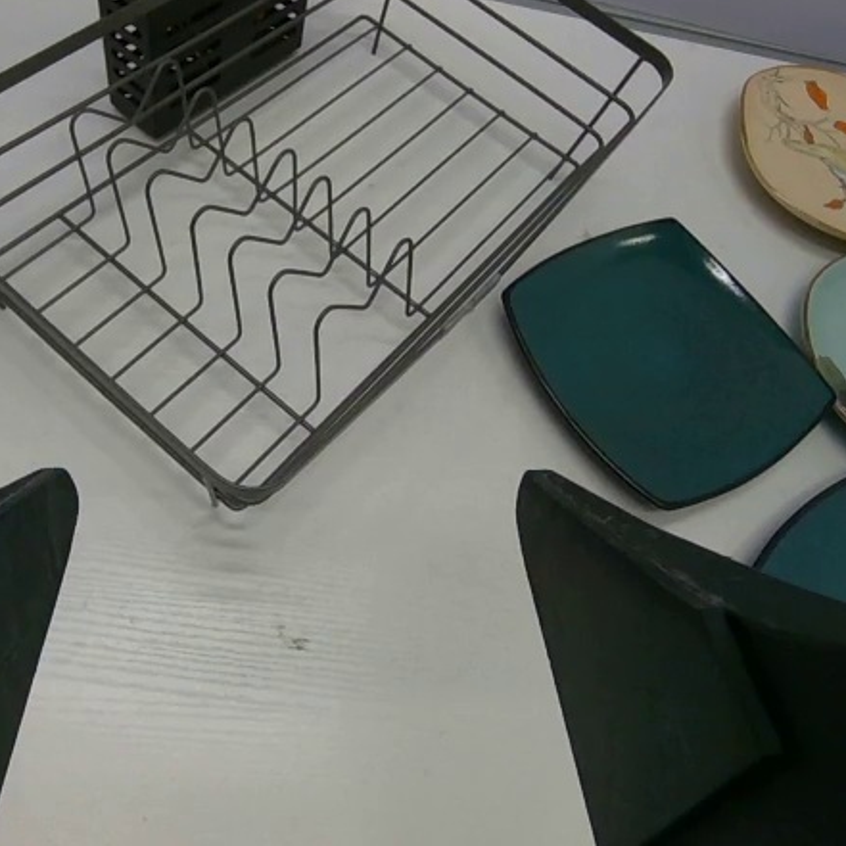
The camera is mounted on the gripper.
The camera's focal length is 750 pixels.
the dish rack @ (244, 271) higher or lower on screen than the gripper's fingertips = Higher.
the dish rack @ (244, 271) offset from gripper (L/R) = 5 cm left.
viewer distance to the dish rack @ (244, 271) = 48 cm.
